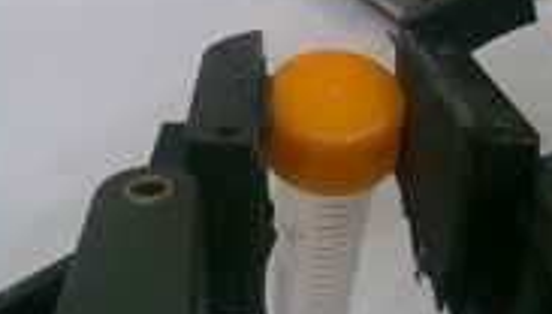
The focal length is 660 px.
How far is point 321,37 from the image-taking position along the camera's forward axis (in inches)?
14.31

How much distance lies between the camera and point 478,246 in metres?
0.08

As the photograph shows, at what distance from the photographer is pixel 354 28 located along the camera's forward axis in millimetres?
372

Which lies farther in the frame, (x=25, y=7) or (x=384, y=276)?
(x=25, y=7)

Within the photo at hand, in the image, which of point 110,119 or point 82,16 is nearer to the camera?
point 110,119

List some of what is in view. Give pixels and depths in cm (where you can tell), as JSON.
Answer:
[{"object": "orange cap", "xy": [336, 116], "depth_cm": 10.1}, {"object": "clear graduated tube", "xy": [318, 273]}]

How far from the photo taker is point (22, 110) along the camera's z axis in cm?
30.6

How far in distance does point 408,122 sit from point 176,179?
0.04 meters

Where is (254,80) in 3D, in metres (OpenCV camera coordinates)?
(-0.003, -0.011, 0.095)

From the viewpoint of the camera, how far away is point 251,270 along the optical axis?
3.34 inches

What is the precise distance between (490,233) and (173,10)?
30.8 centimetres

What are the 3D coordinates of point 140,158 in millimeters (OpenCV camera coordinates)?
(-61, 0, 296)

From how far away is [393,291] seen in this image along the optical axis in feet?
0.89

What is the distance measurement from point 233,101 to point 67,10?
0.30 metres

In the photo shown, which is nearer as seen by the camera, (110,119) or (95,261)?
(95,261)

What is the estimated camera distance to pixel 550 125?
33.8cm

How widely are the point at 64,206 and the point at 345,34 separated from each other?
0.596 ft

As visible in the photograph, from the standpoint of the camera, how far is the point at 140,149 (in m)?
0.30
